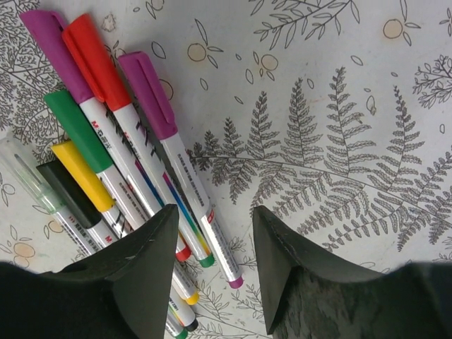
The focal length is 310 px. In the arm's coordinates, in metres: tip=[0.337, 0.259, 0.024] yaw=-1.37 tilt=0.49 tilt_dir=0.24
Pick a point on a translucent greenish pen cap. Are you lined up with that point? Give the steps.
Translucent greenish pen cap: at (15, 157)
Where the gripper would land: (216, 192)
Gap right in the picture ≈ -0.106 m
Gap up in the picture ≈ 0.023 m
Picture right, in the arm's axes = (cos(yaw), sin(yaw)) = (cos(-1.37), sin(-1.37)) = (0.199, -0.980)
Picture up, in the arm's axes = (-sin(yaw), cos(yaw)) = (0.980, 0.199)
Move = gap right × picture right + gap up × picture up = -0.106 × (0.199, -0.980) + 0.023 × (0.980, 0.199) = (0.001, 0.108) m
Goal = tip + move = (0.337, 0.259) + (0.001, 0.108) = (0.338, 0.367) m
Length of the move = √(0.001² + 0.108²) = 0.108 m
Lined up (within 0.02 m)? 0.108 ≥ 0.02, so no
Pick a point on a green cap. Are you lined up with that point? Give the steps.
Green cap: at (65, 109)
Where the gripper would land: (216, 192)
Gap right in the picture ≈ -0.069 m
Gap up in the picture ≈ 0.049 m
Picture right, in the arm's axes = (cos(yaw), sin(yaw)) = (cos(-1.37), sin(-1.37)) = (0.199, -0.980)
Picture up, in the arm's axes = (-sin(yaw), cos(yaw)) = (0.980, 0.199)
Move = gap right × picture right + gap up × picture up = -0.069 × (0.199, -0.980) + 0.049 × (0.980, 0.199) = (0.034, 0.077) m
Goal = tip + move = (0.337, 0.259) + (0.034, 0.077) = (0.371, 0.336) m
Length of the move = √(0.034² + 0.077²) = 0.084 m
Lined up (within 0.02 m)? 0.084 ≥ 0.02, so no
